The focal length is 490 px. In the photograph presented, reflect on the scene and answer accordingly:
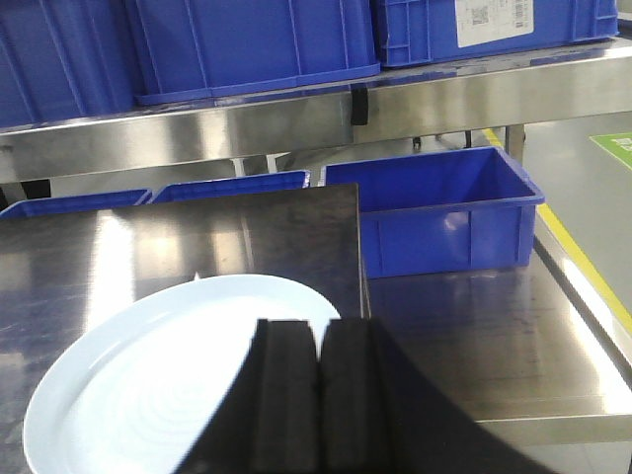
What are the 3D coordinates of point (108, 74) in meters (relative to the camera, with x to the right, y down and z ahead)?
(-0.262, -0.187, 0.624)

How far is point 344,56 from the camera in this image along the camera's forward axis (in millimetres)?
667

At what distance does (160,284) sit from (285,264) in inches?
4.33

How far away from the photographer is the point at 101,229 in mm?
561

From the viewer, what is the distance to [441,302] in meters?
1.046

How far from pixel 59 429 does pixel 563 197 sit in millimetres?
2384

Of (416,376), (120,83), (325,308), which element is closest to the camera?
(416,376)

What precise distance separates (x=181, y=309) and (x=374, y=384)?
0.288 m

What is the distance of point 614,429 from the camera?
2.380 feet

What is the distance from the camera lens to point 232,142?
56.1 centimetres

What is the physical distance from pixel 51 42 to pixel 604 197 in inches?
89.79

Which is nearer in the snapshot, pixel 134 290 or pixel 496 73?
pixel 134 290

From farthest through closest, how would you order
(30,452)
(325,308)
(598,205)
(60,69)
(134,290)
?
(598,205) → (60,69) → (134,290) → (325,308) → (30,452)

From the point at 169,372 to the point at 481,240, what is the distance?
0.906m

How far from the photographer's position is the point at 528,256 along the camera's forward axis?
3.647 feet

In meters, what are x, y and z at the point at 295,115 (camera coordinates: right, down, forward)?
(-0.023, -0.120, 0.546)

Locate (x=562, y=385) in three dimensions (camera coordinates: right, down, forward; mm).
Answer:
(390, 259, 789)

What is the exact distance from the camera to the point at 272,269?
1.379ft

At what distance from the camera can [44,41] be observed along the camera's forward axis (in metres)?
0.574

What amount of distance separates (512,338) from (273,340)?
0.906 metres

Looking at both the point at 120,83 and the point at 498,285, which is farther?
the point at 498,285

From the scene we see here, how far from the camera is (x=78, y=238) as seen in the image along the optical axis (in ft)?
1.808

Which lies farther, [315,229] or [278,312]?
[315,229]
